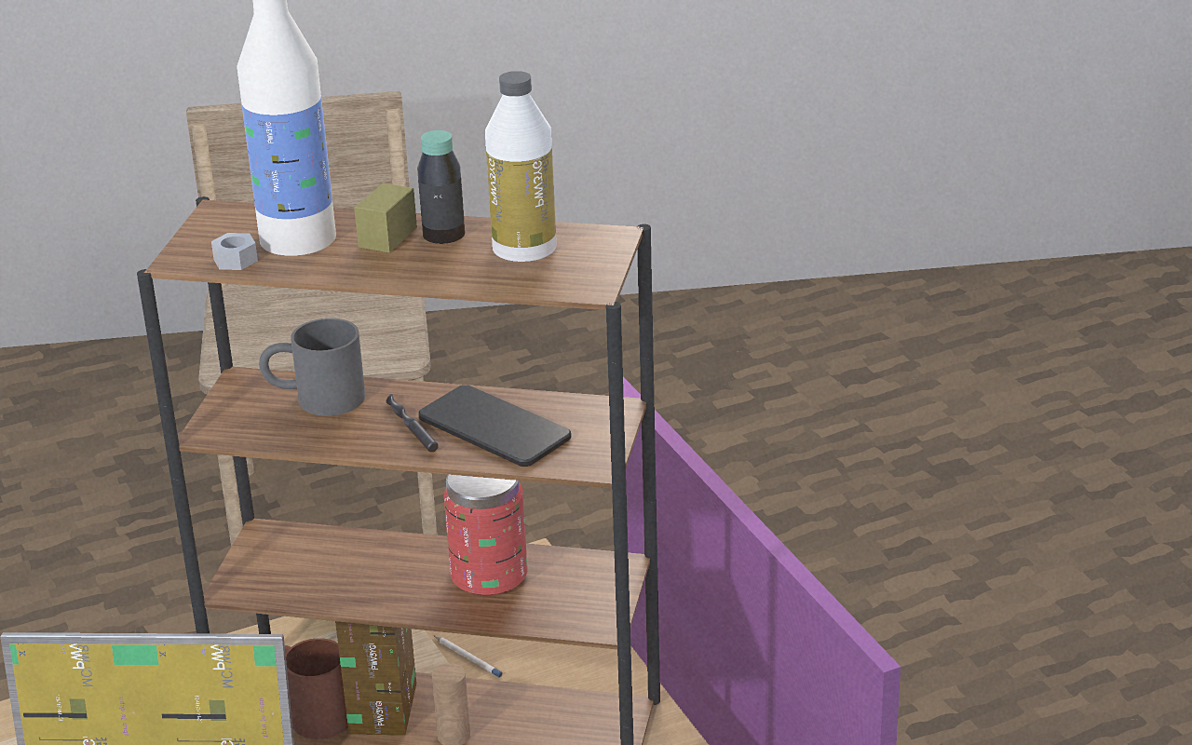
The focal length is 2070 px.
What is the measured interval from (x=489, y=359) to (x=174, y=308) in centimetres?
78.2

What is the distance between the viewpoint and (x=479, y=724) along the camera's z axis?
92.16 inches

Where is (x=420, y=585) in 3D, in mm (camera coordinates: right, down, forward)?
(-189, 229, 2235)

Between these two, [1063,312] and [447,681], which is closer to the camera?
[447,681]

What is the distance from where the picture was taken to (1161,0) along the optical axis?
15.986 feet

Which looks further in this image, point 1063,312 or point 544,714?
point 1063,312

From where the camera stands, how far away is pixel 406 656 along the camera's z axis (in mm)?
2332

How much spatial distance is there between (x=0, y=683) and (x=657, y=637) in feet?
6.532

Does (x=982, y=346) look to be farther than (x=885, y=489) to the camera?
Yes

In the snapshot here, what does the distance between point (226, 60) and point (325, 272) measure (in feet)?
9.195

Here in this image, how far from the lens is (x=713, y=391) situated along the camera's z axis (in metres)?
4.705

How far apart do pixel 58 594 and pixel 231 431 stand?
2142 mm

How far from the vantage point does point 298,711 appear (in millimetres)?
2315

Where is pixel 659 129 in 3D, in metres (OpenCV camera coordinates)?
(0.150, -0.572, 4.891)

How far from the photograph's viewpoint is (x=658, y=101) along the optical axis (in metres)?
4.853

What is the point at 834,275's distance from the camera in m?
5.149

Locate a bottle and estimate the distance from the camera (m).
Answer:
(520, 174), 1.959 m

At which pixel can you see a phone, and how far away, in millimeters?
(494, 425), 2116 millimeters

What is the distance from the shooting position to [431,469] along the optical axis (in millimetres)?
2067
